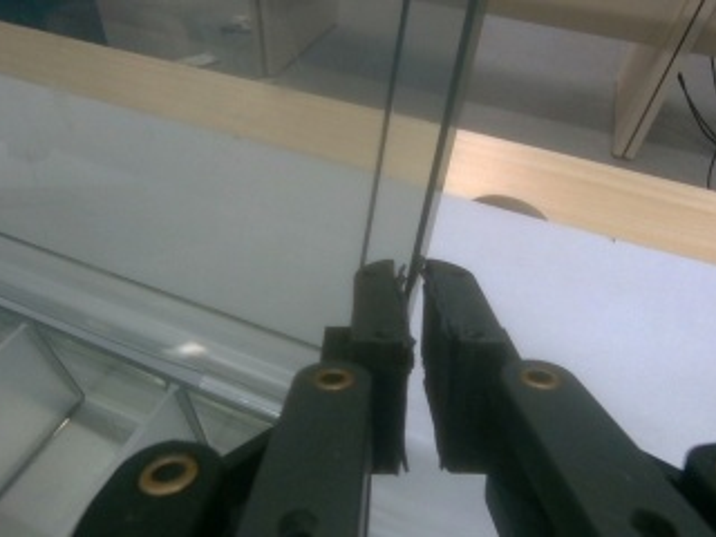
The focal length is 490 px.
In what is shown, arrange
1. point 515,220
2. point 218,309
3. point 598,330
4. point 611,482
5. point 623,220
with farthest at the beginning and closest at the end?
point 623,220 > point 515,220 > point 598,330 > point 218,309 > point 611,482

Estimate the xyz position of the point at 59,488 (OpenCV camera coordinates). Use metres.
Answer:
(-0.088, 0.065, 0.144)

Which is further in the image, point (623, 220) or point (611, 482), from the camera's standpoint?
point (623, 220)

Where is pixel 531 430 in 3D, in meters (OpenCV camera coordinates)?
(0.021, 0.019, 0.058)

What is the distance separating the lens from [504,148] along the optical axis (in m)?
0.314

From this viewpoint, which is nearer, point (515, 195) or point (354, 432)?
point (354, 432)

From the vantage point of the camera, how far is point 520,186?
0.945ft

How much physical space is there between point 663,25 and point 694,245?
51.17 inches

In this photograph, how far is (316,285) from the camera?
5.18 inches

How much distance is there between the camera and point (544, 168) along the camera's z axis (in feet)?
0.984

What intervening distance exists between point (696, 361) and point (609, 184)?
0.140m

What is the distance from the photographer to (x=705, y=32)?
46.78 inches

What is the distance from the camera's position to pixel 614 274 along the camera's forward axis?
213 mm

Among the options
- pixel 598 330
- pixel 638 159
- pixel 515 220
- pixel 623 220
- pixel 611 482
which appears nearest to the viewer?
pixel 611 482

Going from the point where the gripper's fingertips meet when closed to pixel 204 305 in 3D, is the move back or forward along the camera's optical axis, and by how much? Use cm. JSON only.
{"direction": "forward", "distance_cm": 4.7}

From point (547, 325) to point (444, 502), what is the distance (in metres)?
0.083

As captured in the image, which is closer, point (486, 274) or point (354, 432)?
point (354, 432)

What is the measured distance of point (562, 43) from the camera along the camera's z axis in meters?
2.080

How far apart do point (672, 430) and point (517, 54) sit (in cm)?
211.9

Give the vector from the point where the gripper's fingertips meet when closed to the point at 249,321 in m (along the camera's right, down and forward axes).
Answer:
(-0.045, 0.010, 0.042)

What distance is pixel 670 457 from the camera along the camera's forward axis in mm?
158

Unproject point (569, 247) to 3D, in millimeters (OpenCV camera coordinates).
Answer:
(98, -10, 223)

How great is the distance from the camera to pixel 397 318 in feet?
0.271

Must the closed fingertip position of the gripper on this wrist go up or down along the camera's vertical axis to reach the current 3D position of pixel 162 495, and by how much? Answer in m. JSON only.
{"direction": "down", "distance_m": 0.017}

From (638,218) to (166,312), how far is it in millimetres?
252

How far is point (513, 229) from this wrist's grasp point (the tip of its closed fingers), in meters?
0.136

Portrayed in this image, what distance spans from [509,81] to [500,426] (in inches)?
77.66
